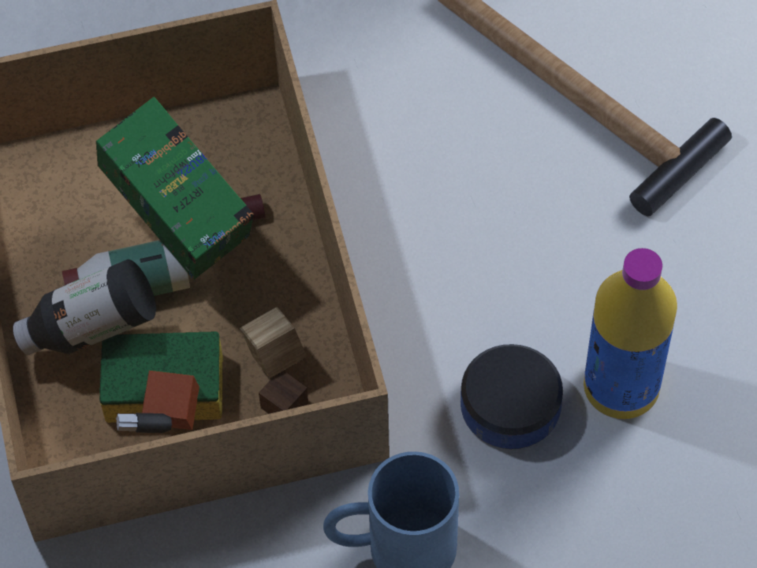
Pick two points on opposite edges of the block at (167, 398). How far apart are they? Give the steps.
Actual span ~ 4.2 cm
Edges: (145, 395), (196, 403)
Apparent span = sqrt((196 - 145)**2 + (403 - 395)**2) = 52 px
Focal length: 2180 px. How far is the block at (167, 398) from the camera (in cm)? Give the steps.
Depth = focal length * actual span / apparent span = 2180 * 4.2 / 52 = 176.1 cm
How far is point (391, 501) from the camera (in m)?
1.77
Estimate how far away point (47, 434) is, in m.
1.83
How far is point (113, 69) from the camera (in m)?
1.93
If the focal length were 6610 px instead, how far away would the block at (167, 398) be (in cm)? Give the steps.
Depth = focal length * actual span / apparent span = 6610 * 4.2 / 52 = 533.9 cm
